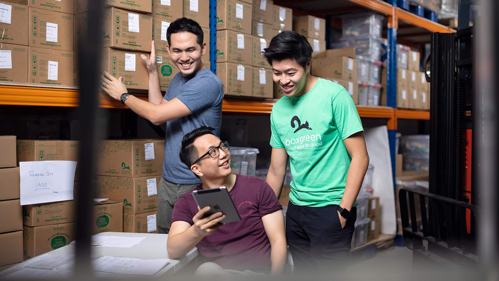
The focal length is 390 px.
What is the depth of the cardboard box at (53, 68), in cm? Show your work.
Opposite edges: (28, 66), (73, 66)
Real size ≈ 24.8 cm
Apparent size = 73 − 28 = 45 px
Depth = focal length × real size / apparent size = 390 × 24.8 / 45 = 214.9 cm
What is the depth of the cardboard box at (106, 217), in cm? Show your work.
Opposite edges: (107, 200), (107, 231)
Real size ≈ 19.2 cm
Apparent size = 231 − 200 = 31 px
Depth = focal length × real size / apparent size = 390 × 19.2 / 31 = 241.5 cm
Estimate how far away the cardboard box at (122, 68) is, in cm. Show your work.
Opposite edges: (101, 70), (147, 70)
Real size ≈ 27.0 cm
Apparent size = 147 − 101 = 46 px
Depth = focal length × real size / apparent size = 390 × 27.0 / 46 = 228.9 cm
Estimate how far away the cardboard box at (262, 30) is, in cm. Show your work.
Opposite edges: (251, 28), (273, 33)
Real size ≈ 18.2 cm
Apparent size = √((273 − 251)² + (33 − 28)²) = 23 px
Depth = focal length × real size / apparent size = 390 × 18.2 / 23 = 308.6 cm
